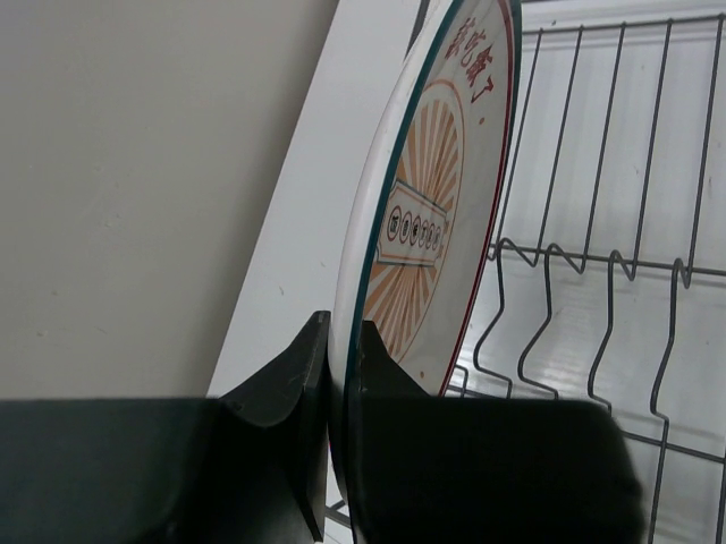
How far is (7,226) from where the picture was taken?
28.3 centimetres

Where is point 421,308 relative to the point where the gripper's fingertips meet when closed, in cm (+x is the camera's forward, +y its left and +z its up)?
(3.9, -3.1, 0.3)

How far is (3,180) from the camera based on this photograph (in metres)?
0.28

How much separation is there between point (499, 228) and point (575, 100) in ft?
0.41

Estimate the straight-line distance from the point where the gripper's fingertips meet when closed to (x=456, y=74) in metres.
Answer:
0.10

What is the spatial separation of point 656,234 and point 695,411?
0.395 ft

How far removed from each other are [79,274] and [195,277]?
10.9cm

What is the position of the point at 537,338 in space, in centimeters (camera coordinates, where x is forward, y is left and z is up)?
(32.3, -12.7, -4.5)

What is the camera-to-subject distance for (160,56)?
354 millimetres

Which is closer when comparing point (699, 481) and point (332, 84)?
point (699, 481)

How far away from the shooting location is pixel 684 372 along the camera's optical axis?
0.28 m

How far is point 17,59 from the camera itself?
0.27m

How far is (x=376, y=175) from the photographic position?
0.319ft

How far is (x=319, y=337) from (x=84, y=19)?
1.045 feet

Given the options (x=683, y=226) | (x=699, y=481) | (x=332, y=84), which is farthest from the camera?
(x=332, y=84)

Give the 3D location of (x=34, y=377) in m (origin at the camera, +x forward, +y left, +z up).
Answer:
(0.314, 0.234, -0.073)

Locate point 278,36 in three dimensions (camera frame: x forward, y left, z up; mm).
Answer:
(467, 89, 253)

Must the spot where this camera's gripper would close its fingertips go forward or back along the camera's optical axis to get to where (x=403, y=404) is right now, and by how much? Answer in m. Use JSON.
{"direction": "back", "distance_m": 0.115}

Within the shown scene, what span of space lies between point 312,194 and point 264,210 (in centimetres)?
6.3

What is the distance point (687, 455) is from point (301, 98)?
478 millimetres

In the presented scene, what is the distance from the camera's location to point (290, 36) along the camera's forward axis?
19.05 inches

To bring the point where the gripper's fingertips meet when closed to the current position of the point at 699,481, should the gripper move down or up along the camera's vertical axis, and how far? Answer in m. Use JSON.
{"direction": "down", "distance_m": 0.108}

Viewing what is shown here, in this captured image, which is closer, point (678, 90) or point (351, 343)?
point (351, 343)

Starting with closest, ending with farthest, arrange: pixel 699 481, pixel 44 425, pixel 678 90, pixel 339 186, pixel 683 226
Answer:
pixel 44 425, pixel 699 481, pixel 683 226, pixel 678 90, pixel 339 186

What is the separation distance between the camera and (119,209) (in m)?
0.35

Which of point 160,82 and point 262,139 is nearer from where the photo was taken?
point 160,82

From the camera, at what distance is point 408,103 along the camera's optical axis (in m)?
0.10
